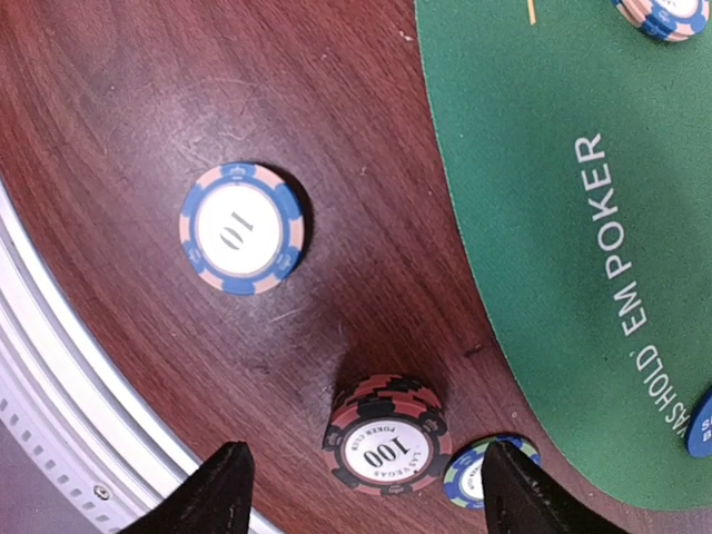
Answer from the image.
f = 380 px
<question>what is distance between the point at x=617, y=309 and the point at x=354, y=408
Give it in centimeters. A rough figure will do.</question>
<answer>~9 cm.</answer>
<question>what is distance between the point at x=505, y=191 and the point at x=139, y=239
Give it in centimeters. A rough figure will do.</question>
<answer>~12 cm.</answer>
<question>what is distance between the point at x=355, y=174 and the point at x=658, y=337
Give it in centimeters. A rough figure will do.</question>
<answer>~13 cm.</answer>
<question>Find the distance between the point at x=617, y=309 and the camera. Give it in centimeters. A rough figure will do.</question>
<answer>~11 cm.</answer>
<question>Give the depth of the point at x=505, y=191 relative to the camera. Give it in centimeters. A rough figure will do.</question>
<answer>~10 cm.</answer>
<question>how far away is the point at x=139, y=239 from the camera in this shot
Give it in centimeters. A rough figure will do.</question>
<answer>~12 cm.</answer>
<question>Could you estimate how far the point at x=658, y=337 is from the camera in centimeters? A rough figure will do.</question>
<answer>~11 cm.</answer>
